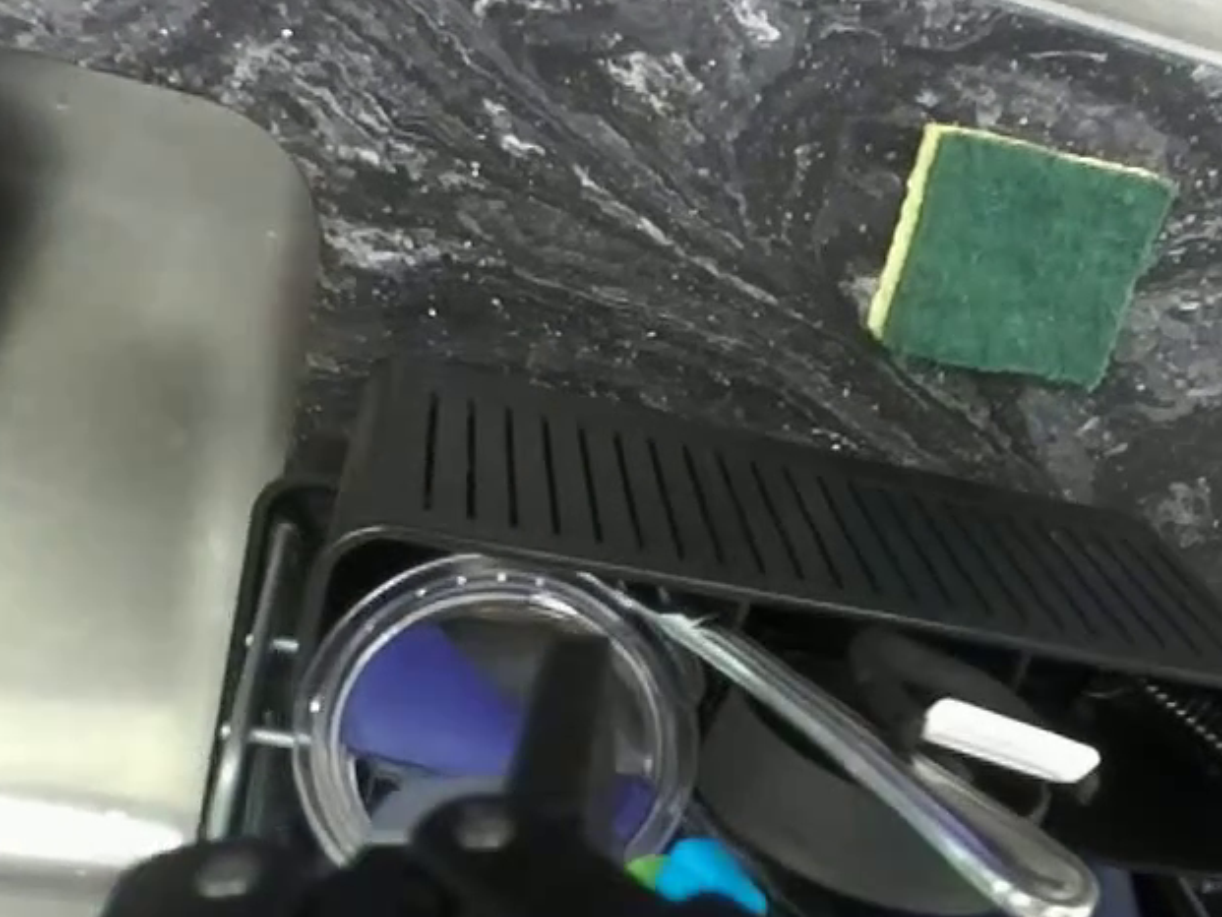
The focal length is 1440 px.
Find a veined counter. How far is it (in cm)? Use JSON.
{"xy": [611, 215], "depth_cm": 44.4}
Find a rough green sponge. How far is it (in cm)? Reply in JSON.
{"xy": [1028, 262], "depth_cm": 45.4}
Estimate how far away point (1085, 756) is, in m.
0.315
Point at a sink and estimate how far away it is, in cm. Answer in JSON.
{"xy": [121, 309], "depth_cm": 57.6}
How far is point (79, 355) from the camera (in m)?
0.583
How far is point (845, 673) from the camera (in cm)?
32.4
